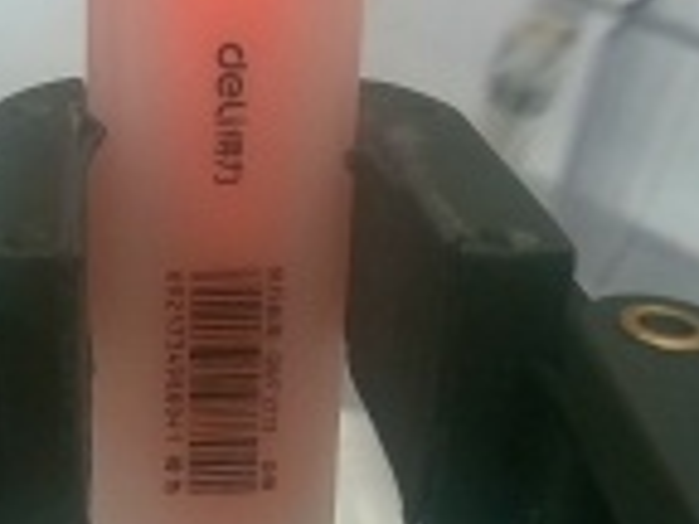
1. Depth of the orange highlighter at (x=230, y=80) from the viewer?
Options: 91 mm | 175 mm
91 mm
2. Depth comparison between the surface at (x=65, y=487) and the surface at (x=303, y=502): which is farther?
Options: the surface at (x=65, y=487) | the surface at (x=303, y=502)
the surface at (x=303, y=502)
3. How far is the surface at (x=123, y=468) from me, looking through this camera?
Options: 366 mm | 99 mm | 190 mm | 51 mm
99 mm
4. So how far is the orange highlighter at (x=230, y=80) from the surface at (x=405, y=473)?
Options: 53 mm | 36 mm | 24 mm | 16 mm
36 mm
